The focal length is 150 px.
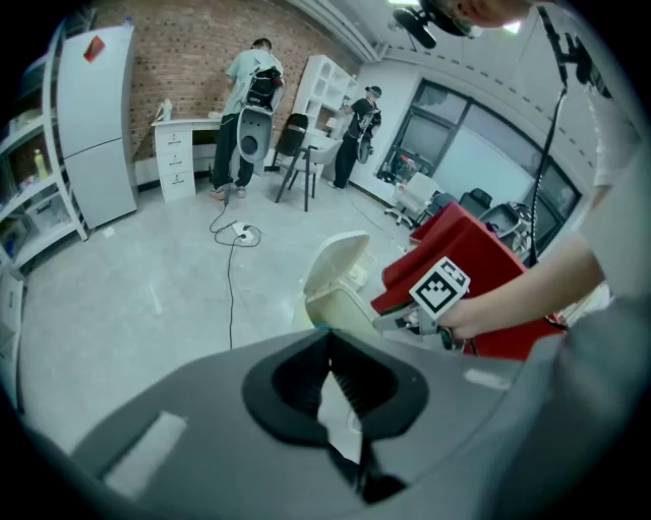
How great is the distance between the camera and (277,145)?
204.0 cm

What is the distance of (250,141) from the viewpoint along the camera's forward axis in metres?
0.985

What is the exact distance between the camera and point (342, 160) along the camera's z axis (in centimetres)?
220.8

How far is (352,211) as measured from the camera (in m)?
2.052

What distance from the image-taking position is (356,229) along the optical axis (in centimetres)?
173.8

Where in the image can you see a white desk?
[183,138]

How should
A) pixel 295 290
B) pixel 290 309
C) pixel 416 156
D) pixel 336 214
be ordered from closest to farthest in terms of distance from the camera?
pixel 290 309 → pixel 295 290 → pixel 336 214 → pixel 416 156

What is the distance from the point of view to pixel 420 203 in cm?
214.8

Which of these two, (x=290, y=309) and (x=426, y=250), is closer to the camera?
(x=426, y=250)

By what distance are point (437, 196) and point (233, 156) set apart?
288.2 cm

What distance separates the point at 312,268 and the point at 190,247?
1024 millimetres

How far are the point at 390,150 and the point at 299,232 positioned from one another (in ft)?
8.661

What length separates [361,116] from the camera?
1.730 meters

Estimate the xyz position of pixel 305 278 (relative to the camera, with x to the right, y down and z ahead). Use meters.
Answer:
(-0.054, 0.067, 0.376)

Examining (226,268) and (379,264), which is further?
(379,264)

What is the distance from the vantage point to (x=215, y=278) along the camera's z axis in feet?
2.530

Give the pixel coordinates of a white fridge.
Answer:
(97,132)

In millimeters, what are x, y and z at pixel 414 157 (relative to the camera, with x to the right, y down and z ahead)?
(1673, -1811, 2427)

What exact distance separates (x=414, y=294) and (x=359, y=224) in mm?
1672
